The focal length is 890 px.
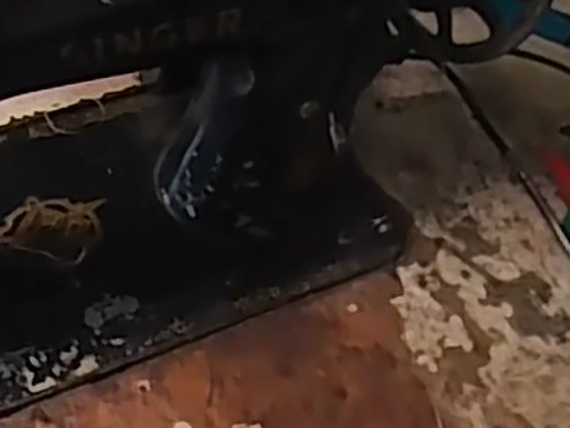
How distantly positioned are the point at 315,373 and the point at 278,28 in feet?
0.56

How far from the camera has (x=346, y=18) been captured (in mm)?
415

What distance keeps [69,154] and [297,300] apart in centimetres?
16.1

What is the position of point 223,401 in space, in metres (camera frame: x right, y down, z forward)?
(-0.031, 0.091, 0.437)

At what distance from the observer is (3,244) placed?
0.47 metres

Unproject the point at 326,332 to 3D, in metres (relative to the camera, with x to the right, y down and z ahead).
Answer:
(0.019, 0.061, 0.476)

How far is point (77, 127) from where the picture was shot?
0.54 metres

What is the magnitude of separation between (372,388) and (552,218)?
0.524 ft

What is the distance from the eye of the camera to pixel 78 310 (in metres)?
0.45

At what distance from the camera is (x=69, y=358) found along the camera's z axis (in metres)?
0.43

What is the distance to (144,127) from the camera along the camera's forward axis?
0.55m

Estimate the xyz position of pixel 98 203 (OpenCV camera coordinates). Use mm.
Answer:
(-107, -6, 499)

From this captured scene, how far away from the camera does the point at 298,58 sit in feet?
1.38

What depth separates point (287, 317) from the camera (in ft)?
1.57

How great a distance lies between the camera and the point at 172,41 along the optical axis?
1.231 feet
